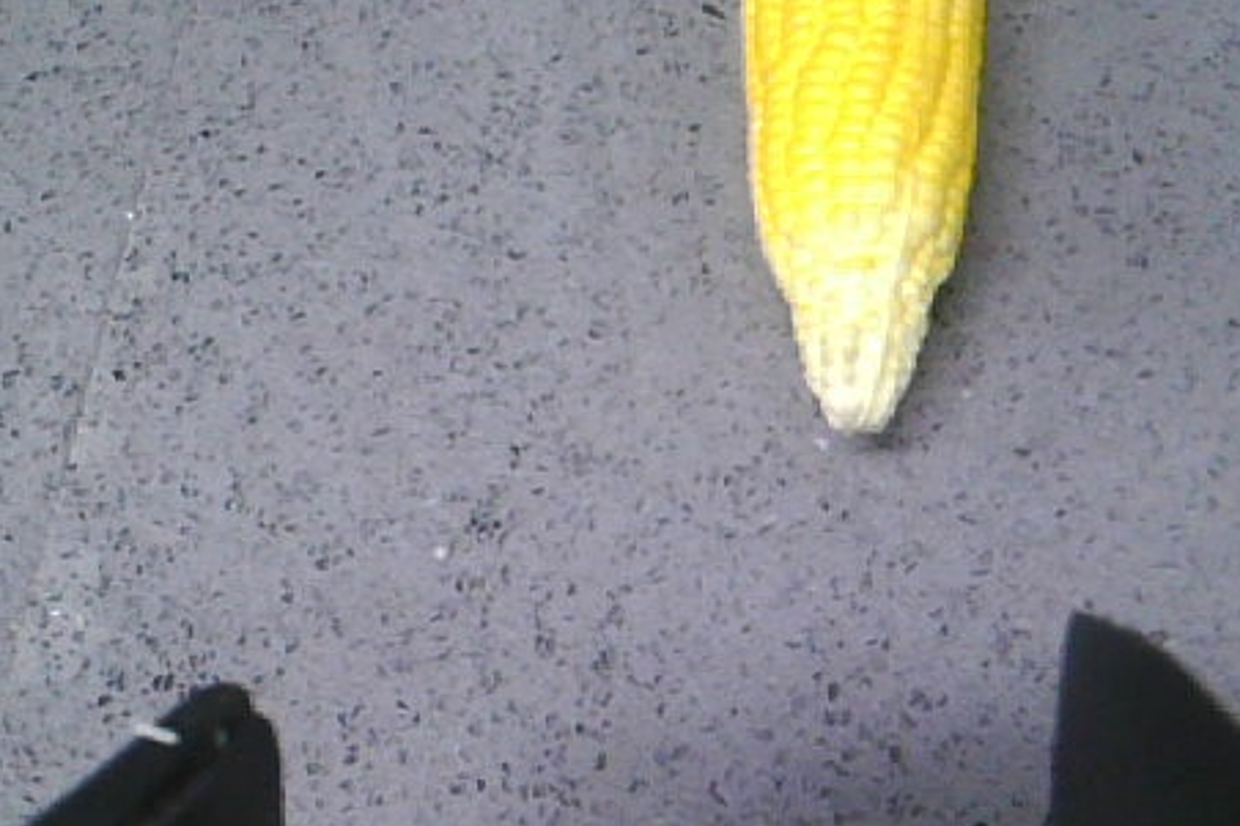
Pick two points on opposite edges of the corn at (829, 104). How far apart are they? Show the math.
Actual span ≈ 4.3 cm
Edges: (750, 104), (975, 104)
Span in pixels = 975 - 750 = 225 px
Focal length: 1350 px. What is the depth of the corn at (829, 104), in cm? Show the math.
Depth = focal length * actual span / span in pixels = 1350 * 4.3 / 225 = 25.8 cm
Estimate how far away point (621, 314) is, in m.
0.280
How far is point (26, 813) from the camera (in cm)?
23.7
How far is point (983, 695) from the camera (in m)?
0.242
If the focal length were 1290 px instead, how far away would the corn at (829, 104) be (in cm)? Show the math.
Depth = focal length * actual span / span in pixels = 1290 * 4.3 / 225 = 24.7 cm
